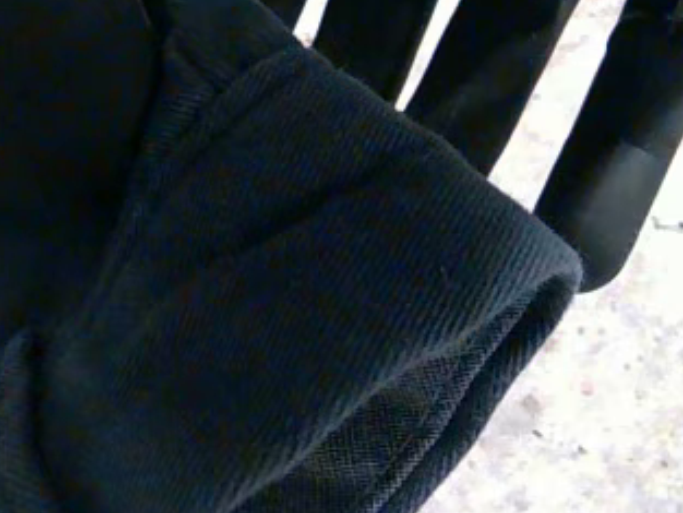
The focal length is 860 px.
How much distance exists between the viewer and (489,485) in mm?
624

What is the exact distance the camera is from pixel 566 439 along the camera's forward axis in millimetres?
623

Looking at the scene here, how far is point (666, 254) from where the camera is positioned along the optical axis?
0.64 meters

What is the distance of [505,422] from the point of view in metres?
0.63

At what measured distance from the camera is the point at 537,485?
24.36 inches

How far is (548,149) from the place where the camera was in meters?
0.69

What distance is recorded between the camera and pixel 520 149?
690 millimetres

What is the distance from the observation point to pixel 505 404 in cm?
63.6

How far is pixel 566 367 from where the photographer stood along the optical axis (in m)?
0.64
